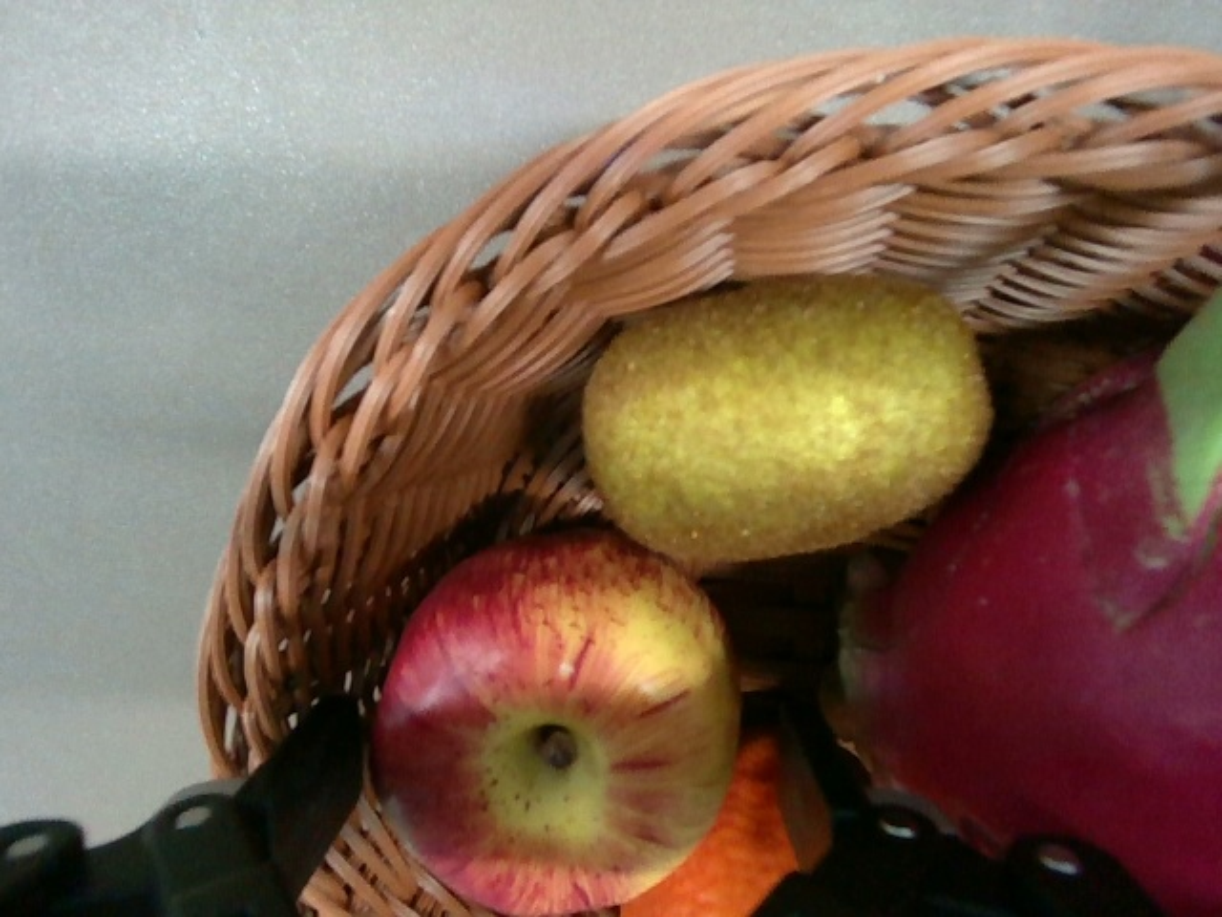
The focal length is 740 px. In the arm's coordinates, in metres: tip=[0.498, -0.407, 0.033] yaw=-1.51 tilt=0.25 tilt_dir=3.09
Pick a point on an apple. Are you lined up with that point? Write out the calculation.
Apple: pixel (556, 747)
Where the gripper would land: (570, 746)
Gap right in the picture ~ 0.001 m
Gap up in the picture ~ 0.024 m
Picture right, in the arm's axes = (cos(yaw), sin(yaw)) = (cos(-1.51), sin(-1.51)) = (0.061, -0.998)
Picture up, in the arm's axes = (-sin(yaw), cos(yaw)) = (0.998, 0.061)
Move = gap right * picture right + gap up * picture up = 0.001 * (0.061, -0.998) + 0.024 * (0.998, 0.061) = (0.024, 0.000) m
New position = tip + move = (0.498, -0.407) + (0.024, 0.000) = (0.522, -0.407) m
Length of the move = sqrt(0.024**2 + 0.000**2) = 0.024 m
Lined up (within 0.02 m)? 0.024 >= 0.02, so no
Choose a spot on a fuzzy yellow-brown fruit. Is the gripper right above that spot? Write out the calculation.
Fuzzy yellow-brown fruit: pixel (783, 409)
Where the gripper would land: (570, 746)
Gap right in the picture ~ 0.037 m
Gap up in the picture ~ 0.085 m
Picture right, in the arm's axes = (cos(yaw), sin(yaw)) = (cos(-1.51), sin(-1.51)) = (0.061, -0.998)
Picture up, in the arm's axes = (-sin(yaw), cos(yaw)) = (0.998, 0.061)
Move = gap right * picture right + gap up * picture up = 0.037 * (0.061, -0.998) + 0.085 * (0.998, 0.061) = (0.087, -0.032) m
New position = tip + move = (0.498, -0.407) + (0.087, -0.032) = (0.585, -0.439) m
Length of the move = sqrt(0.087**2 + (-0.032)**2) = 0.093 m
Lined up (within 0.02 m)? 0.093 >= 0.02, so no
